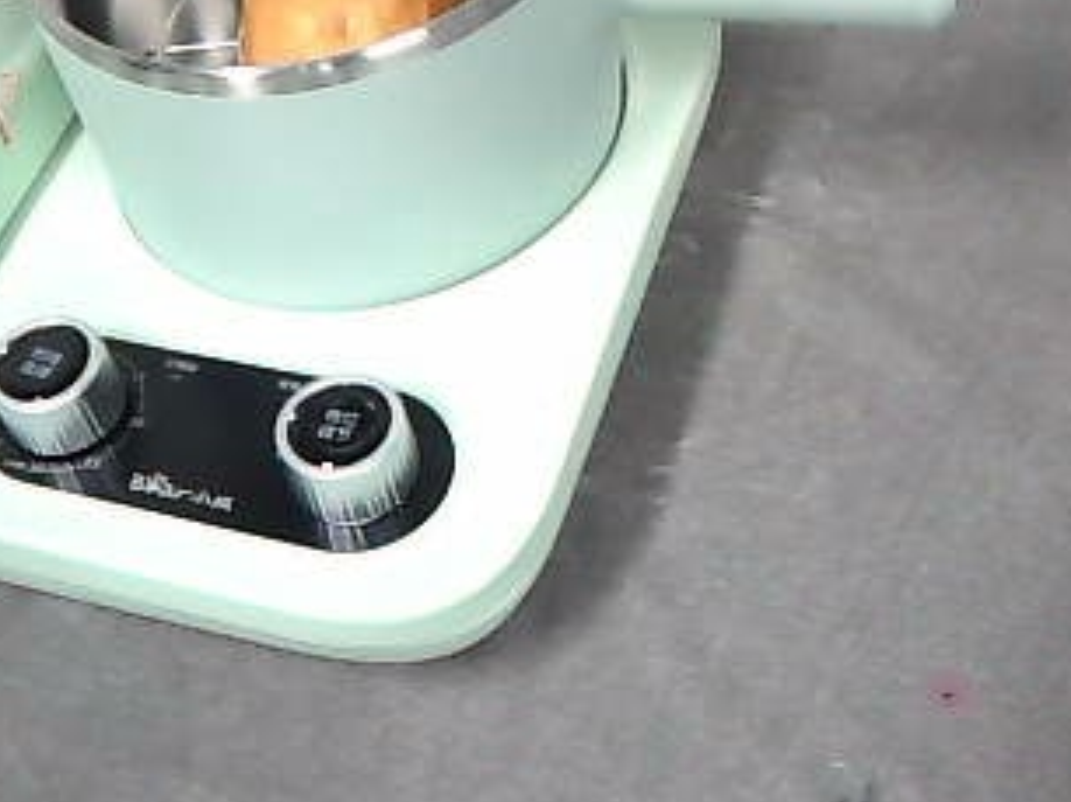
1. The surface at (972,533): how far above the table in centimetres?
0.0cm
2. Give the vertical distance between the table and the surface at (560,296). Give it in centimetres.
5.4cm
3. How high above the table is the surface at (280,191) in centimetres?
10.1cm
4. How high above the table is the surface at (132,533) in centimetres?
5.3cm
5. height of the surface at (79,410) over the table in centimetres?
6.8cm
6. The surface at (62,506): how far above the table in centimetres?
5.4cm
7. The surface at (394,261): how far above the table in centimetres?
7.0cm
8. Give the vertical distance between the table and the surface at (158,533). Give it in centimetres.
5.4cm
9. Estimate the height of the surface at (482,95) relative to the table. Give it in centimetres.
11.4cm
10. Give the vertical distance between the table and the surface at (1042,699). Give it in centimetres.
0.0cm
